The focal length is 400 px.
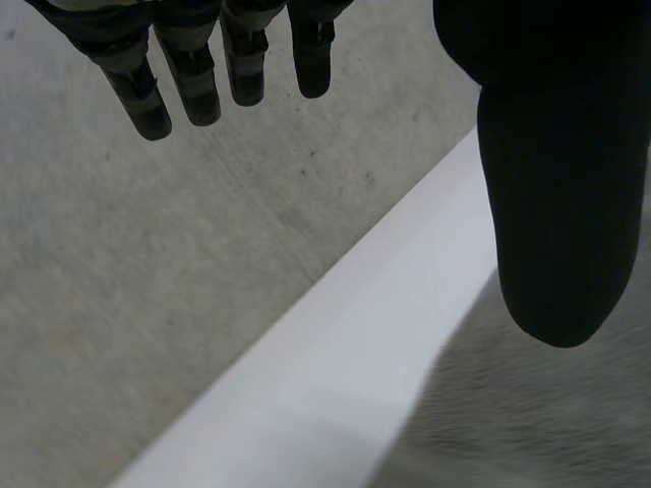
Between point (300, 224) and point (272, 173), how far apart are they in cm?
9.2

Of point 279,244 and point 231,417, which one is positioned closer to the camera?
point 231,417

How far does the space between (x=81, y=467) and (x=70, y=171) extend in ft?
1.132

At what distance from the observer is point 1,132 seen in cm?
45.3

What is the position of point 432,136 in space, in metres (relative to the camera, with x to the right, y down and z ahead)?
(0.226, -0.236, 0.848)

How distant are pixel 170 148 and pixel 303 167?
0.211 meters

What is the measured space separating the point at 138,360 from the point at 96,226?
17.4 centimetres

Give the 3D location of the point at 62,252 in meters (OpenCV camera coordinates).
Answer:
(-0.311, 0.006, 0.467)

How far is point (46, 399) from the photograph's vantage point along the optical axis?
0.439 metres

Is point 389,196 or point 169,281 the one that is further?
point 389,196

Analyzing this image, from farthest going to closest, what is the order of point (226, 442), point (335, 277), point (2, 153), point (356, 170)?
point (356, 170) > point (335, 277) > point (2, 153) > point (226, 442)

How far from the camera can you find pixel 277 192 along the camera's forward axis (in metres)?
0.631

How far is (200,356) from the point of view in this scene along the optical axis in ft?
1.744

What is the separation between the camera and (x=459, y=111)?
35.90 inches

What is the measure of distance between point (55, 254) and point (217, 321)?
210 millimetres

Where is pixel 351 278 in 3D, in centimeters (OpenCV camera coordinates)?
(3.4, 4.2, 55.0)

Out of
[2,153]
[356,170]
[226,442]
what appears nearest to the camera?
[226,442]

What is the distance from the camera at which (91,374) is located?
46.3 cm

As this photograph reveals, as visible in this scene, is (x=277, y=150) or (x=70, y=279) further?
(x=277, y=150)

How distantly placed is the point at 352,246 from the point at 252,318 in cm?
21.6

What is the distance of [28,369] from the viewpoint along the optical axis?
434mm

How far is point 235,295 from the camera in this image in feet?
1.870

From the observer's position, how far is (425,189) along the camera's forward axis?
2.339ft
